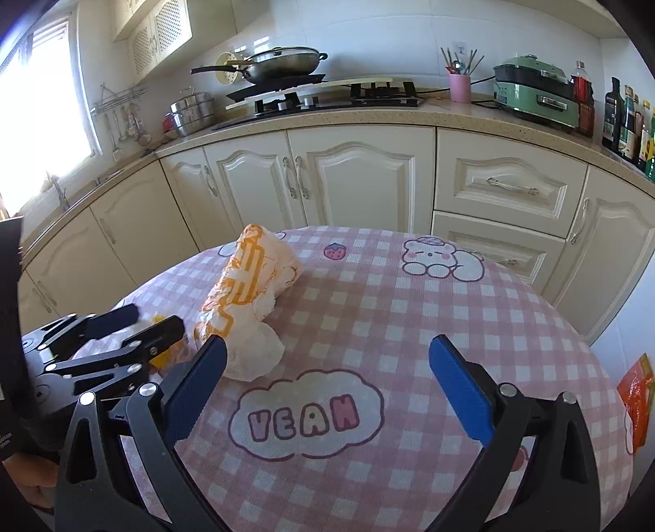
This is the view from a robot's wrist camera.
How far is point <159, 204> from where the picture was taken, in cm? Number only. 104.9
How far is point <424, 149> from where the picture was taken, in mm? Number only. 515
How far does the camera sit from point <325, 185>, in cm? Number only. 71.1
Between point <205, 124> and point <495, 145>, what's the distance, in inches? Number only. 57.3
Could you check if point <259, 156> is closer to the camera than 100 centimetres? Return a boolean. True
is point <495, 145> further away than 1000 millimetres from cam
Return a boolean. False
